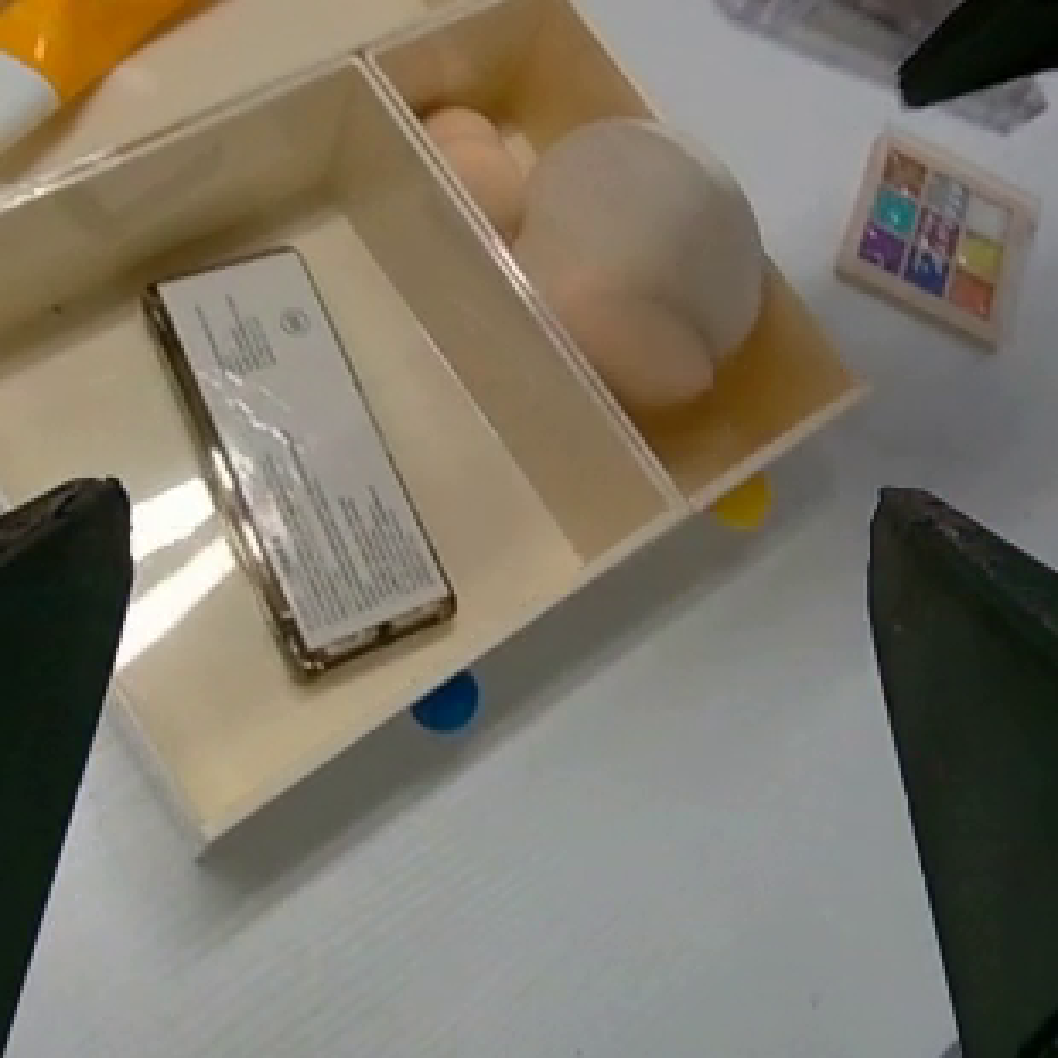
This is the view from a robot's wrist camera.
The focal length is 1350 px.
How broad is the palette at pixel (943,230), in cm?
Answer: It measures about 7.0 cm.
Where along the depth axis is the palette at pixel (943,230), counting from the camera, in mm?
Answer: 516 mm or so.
